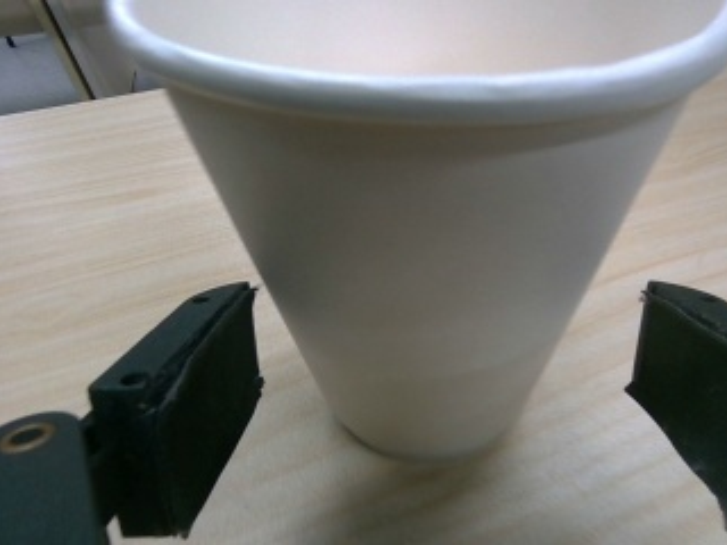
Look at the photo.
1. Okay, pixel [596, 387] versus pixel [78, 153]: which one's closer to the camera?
pixel [596, 387]
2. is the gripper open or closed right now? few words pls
Open, jaws apart
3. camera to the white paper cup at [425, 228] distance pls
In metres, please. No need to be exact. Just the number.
0.06
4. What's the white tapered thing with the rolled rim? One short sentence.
It's a paper cup.
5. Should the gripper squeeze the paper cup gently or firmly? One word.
Gently
